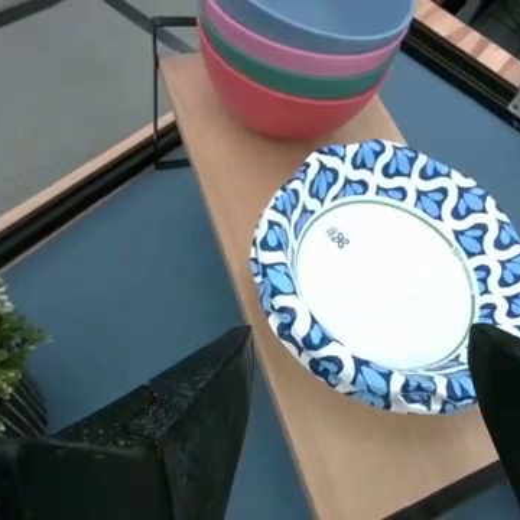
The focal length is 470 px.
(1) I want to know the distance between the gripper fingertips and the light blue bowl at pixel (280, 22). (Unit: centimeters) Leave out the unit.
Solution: 22.8
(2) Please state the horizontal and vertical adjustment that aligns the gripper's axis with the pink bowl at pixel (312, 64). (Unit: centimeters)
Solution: 1.5 left, then 7.3 up
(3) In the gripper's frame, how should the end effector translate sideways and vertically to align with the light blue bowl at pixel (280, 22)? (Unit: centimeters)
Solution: 3.3 left, then 9.5 up
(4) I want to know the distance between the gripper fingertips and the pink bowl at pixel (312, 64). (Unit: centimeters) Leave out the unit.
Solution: 23.0
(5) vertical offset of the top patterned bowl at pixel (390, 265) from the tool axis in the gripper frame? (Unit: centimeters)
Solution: 5.5 down
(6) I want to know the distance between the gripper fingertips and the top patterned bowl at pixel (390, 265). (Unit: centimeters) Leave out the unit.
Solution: 21.7
